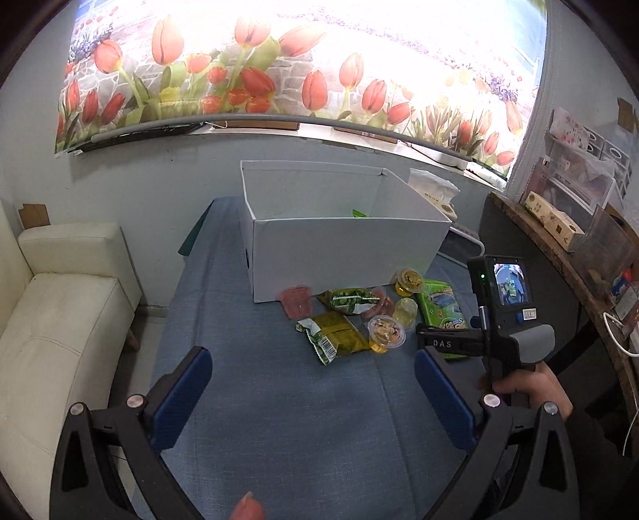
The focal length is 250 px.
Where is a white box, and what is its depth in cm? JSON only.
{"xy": [302, 235], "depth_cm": 25.7}
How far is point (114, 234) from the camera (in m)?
0.56
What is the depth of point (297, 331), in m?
0.29
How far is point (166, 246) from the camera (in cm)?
68.5
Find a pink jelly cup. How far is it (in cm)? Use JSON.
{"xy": [296, 299], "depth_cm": 29.0}
